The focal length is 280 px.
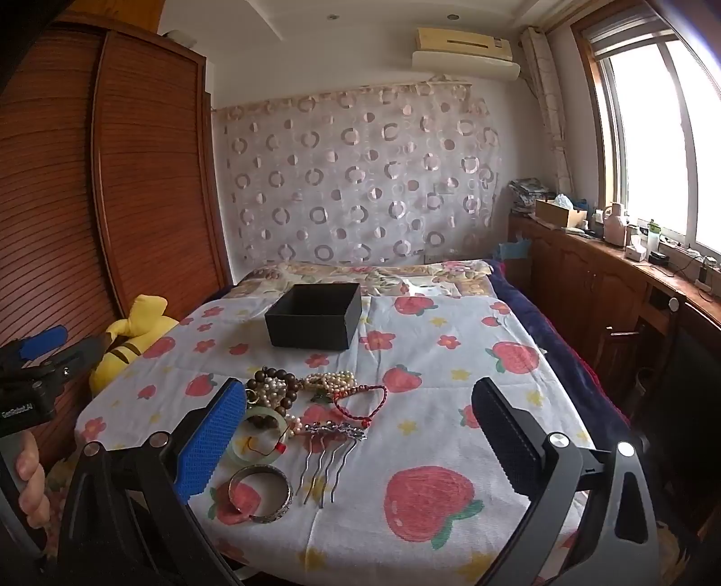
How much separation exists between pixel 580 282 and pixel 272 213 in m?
2.295

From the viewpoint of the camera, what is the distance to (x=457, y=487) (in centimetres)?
19.0

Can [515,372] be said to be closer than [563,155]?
Yes

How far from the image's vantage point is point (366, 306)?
0.536m

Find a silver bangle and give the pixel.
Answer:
[262,494]

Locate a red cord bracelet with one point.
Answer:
[365,399]

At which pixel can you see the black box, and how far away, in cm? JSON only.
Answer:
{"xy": [316, 318], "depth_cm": 38.3}

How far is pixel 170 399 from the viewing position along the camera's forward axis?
30.7 centimetres

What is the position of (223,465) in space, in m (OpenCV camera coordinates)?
(-0.136, 0.162, 0.220)

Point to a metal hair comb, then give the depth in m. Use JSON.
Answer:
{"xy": [335, 430], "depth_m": 0.262}

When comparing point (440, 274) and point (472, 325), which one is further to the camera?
point (440, 274)

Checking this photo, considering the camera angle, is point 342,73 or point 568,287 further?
point 342,73

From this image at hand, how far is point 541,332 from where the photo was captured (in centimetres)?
83.5

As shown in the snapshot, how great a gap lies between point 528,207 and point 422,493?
7.155 feet

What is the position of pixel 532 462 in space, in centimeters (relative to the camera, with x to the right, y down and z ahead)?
(4.8, 4.3, 5.6)

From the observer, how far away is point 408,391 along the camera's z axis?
0.314 m

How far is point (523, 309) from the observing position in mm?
1006

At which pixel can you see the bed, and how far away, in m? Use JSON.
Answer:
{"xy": [451, 361], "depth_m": 0.359}

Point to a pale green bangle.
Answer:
(259, 440)

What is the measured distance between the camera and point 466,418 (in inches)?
10.33

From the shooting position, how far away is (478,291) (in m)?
1.177

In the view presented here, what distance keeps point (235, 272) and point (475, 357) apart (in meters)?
2.477

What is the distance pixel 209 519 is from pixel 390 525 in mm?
156
